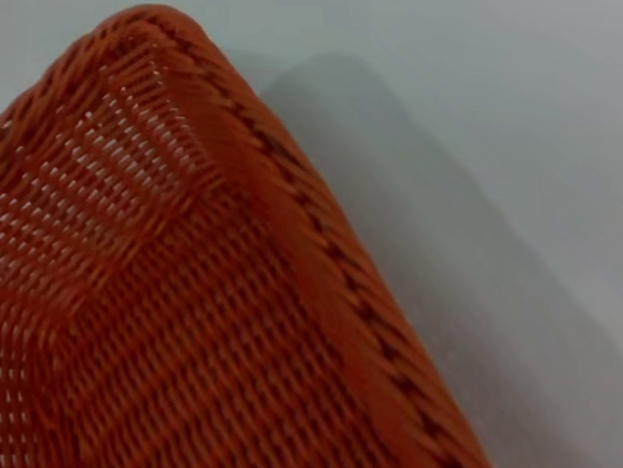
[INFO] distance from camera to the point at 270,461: 34.6 centimeters.
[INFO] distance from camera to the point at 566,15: 36.6 centimeters.
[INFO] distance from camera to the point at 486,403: 31.5 centimeters.
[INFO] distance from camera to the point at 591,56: 35.1 centimeters.
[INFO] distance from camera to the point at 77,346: 42.7 centimeters.
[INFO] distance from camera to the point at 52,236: 41.4 centimeters.
